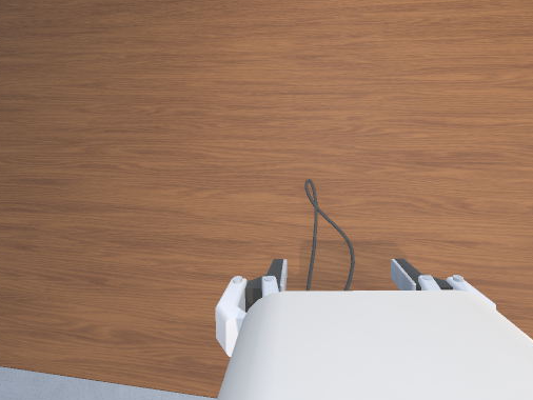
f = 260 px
### Are the gripper fingertips closer than 80 cm to pixel (498, 170)? Reply YES or NO.
YES

### What planar move lines the claw up with pixel (366, 179), no forward motion? (in cm) Count right and down as positive.
[9.5, -1.7]

### Left/right offset of pixel (489, 265) with respect to the end effector? (in cm) Positive means right.
26.5

